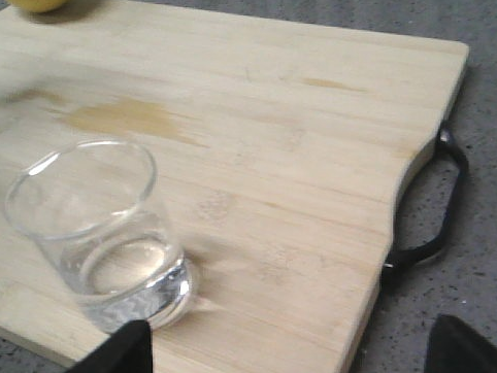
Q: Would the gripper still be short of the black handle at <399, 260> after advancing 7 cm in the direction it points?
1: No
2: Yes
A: 2
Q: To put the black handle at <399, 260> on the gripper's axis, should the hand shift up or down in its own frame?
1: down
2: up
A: 1
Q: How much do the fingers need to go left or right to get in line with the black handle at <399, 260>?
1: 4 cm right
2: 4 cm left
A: 1
